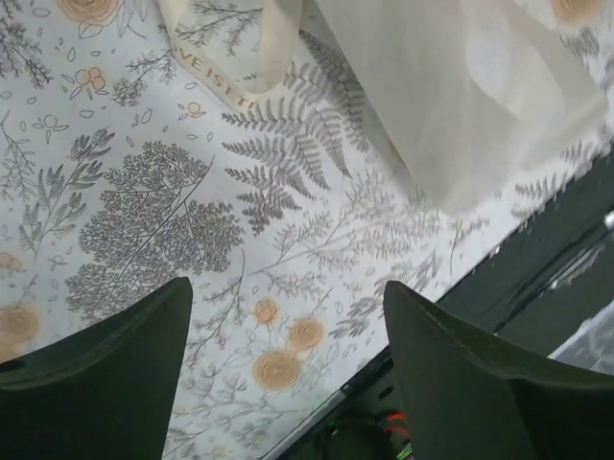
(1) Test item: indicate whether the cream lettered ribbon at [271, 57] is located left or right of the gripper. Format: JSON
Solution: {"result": "left"}
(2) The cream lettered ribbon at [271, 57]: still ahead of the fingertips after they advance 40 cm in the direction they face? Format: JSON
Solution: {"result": false}
